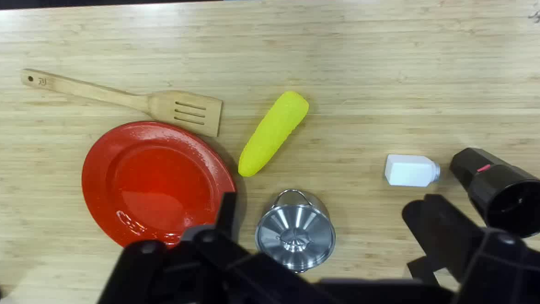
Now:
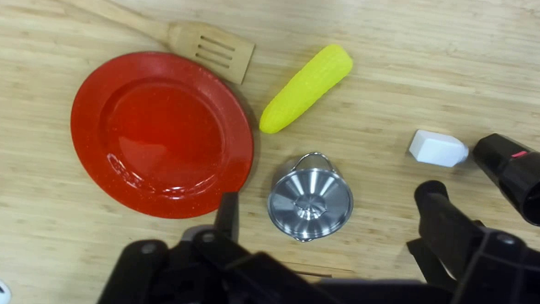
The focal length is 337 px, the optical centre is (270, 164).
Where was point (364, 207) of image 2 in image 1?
[355, 233]
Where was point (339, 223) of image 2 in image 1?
[325, 255]
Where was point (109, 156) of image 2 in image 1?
[118, 212]
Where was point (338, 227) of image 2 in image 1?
[324, 258]
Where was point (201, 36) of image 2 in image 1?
[176, 102]
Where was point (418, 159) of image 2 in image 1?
[391, 183]
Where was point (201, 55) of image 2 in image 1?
[179, 117]
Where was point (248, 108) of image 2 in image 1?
[227, 156]
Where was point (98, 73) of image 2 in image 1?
[98, 145]
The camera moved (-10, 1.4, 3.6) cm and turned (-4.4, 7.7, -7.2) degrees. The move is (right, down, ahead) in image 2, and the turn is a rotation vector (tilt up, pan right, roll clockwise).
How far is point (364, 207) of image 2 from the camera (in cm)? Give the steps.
Match in image 1: (355, 233)
Lens distortion: small
Without the rotation = (355, 233) rotated by (4.4, -7.7, 7.2) degrees = (300, 212)
Disparity in x = 300 - 364 = -64 px
Pixels from centre = 300 - 270 = 30 px
Depth = (focal length * move right - pixels from centre * move ahead) / disparity = (337 * (-10) - 30 * 3.6) / (-64) = (-3370 - 108) / (-64) = -3478 / (-64) = 54.3 cm
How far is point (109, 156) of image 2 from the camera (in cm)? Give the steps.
Match in image 1: (118, 212)
Lens distortion: small
Without the rotation = (118, 212) rotated by (4.4, -7.7, 7.2) degrees = (57, 165)
Disparity in x = 57 - 109 = -52 px
Pixels from centre = 57 - 270 = -213 px
Depth = (focal length * move right - pixels from centre * move ahead) / disparity = (337 * (-10) - (-213) * 3.6) / (-52) = (-3370 - (-766.8)) / (-52) = -2603.2 / (-52) = 50.1 cm
